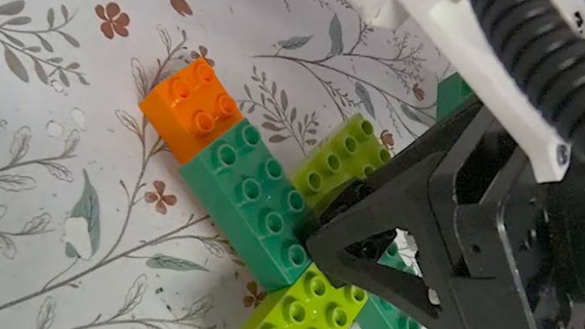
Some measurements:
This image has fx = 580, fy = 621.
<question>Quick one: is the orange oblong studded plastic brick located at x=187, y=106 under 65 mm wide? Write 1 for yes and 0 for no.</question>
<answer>1</answer>
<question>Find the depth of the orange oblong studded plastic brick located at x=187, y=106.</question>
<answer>25.2 cm</answer>
